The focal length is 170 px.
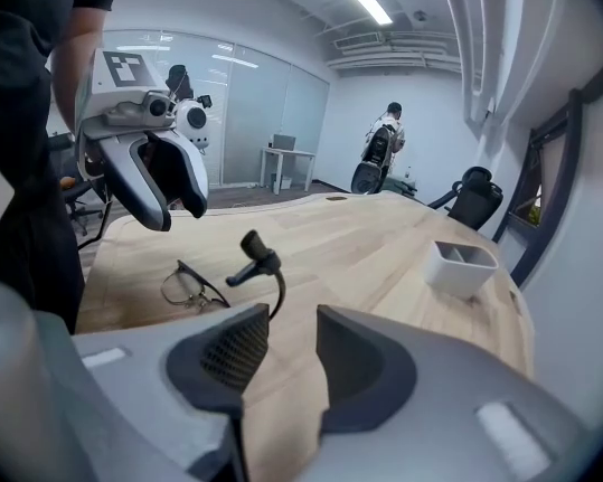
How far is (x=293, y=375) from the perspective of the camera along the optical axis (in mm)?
140

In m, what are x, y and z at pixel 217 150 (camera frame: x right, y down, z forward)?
(-1.360, -1.453, 2.298)

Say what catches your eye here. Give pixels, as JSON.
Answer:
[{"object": "small white tray", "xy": [460, 267]}, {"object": "glasses", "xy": [186, 286]}]

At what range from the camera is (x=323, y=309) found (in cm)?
10.7

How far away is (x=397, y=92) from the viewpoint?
7.011 ft

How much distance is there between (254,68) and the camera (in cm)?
182.6

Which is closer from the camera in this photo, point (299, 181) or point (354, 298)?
point (354, 298)

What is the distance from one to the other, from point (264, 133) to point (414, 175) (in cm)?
276.9

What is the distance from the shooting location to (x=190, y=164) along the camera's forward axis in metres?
0.141

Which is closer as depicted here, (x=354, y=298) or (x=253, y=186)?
(x=354, y=298)

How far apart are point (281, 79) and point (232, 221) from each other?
3350mm

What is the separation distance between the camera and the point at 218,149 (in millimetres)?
2300

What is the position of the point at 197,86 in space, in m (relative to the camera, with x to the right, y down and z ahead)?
(-1.468, -2.163, 1.547)

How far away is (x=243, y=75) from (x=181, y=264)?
314.0cm

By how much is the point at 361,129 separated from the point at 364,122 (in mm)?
144

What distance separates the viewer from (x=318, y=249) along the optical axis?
326mm

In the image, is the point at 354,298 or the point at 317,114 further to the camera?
the point at 317,114

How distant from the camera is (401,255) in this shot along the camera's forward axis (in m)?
0.366
